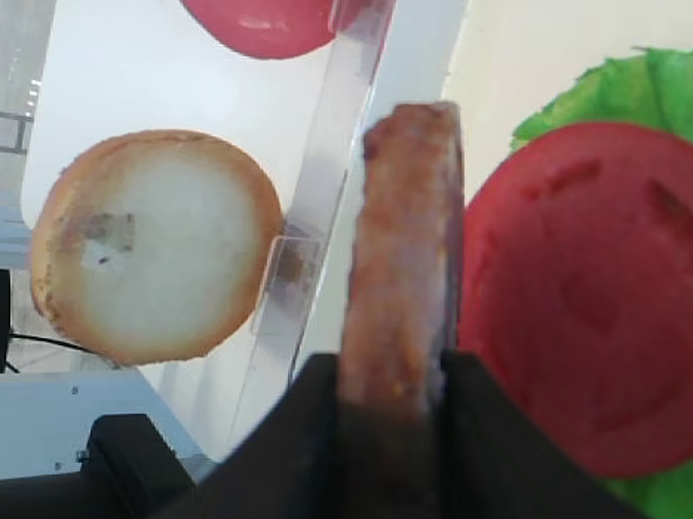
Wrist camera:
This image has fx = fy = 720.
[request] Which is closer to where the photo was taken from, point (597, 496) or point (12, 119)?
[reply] point (597, 496)
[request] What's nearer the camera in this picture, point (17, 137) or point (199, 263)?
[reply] point (199, 263)
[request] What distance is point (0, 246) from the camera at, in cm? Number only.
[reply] 116.8
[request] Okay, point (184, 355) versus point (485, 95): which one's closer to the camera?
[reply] point (485, 95)
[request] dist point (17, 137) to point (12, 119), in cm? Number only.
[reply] 7.4
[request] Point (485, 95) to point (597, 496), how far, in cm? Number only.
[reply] 17.8
